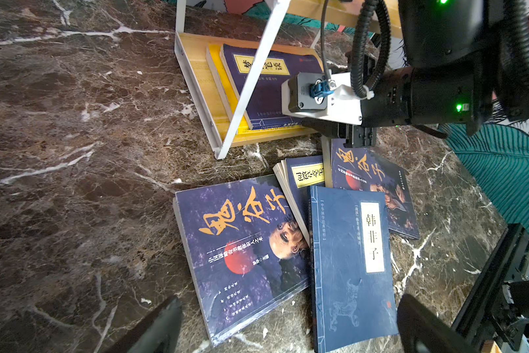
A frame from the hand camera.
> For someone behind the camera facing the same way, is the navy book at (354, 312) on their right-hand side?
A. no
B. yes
B. yes
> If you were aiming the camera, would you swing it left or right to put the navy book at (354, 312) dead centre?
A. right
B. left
A. right
